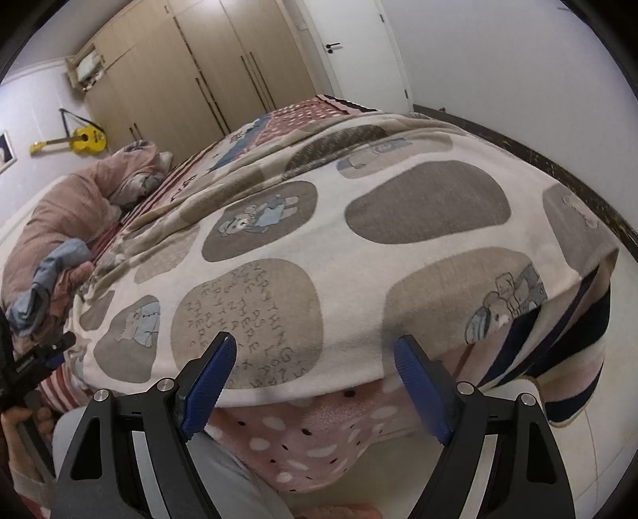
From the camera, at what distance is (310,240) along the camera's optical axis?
0.168 metres

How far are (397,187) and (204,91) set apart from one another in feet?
7.479

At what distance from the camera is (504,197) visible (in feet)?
0.424

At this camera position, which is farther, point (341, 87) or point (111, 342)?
point (341, 87)

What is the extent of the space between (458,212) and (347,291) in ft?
0.288

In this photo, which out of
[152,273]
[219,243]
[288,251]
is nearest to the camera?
[288,251]

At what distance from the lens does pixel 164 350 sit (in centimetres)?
16.1

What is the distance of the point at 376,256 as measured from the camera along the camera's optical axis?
0.139 m

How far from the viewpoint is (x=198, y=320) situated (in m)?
0.167

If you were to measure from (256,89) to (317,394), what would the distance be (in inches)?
89.65

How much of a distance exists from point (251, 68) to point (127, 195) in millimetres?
1530

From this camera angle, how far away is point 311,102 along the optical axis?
91.1cm

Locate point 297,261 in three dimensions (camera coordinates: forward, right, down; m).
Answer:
(0.162, -0.010, -0.007)

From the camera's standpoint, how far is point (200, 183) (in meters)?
0.393

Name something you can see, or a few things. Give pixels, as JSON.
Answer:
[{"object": "white door", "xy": [351, 48]}, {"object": "yellow guitar", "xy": [80, 140]}, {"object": "pants", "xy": [236, 489]}, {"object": "pink dotted blanket", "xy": [319, 431]}, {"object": "wooden wardrobe", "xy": [199, 72]}]

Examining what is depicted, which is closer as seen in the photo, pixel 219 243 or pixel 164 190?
pixel 219 243

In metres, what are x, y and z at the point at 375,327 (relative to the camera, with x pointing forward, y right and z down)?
(0.119, 0.031, 0.028)

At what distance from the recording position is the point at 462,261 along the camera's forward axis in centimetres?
11.7
